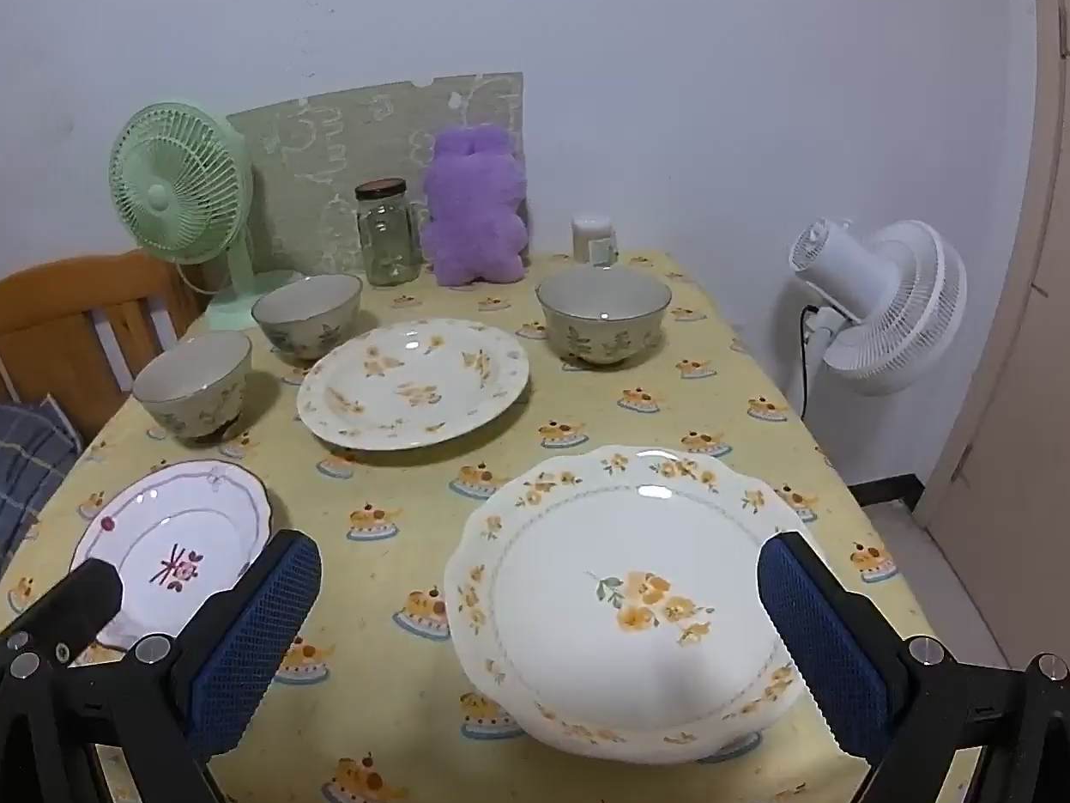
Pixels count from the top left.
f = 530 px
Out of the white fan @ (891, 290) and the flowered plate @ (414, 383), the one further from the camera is the white fan.
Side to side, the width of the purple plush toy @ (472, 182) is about 12.3 centimeters.
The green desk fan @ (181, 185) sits 47.6 centimeters from the camera.
